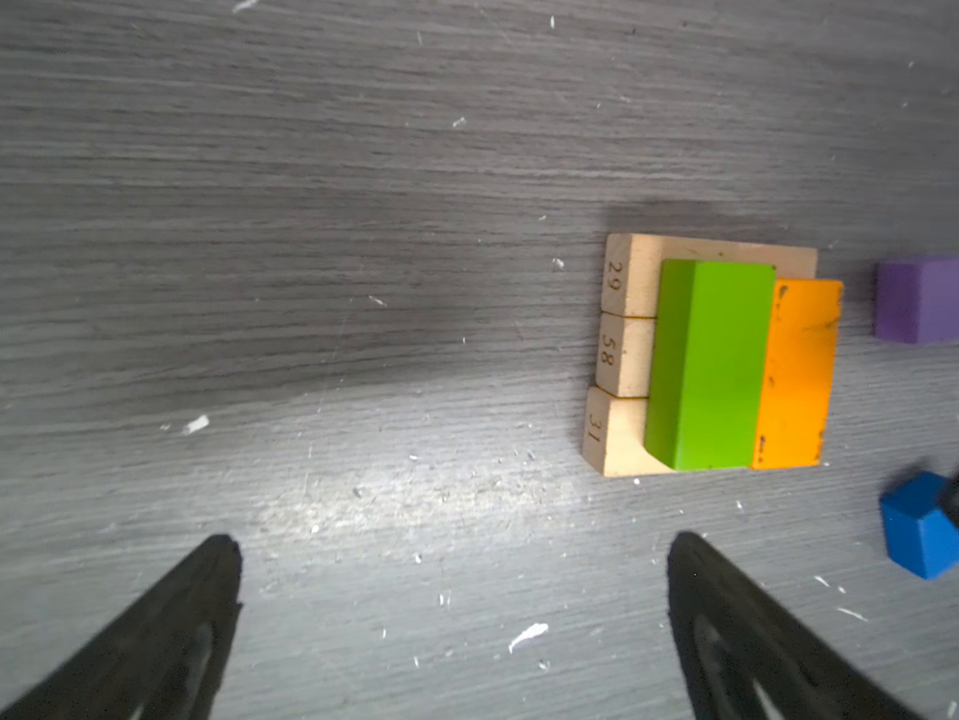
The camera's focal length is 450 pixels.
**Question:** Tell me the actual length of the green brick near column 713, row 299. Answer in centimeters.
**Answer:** 6

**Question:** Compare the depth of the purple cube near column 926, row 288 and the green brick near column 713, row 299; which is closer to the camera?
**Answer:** green brick

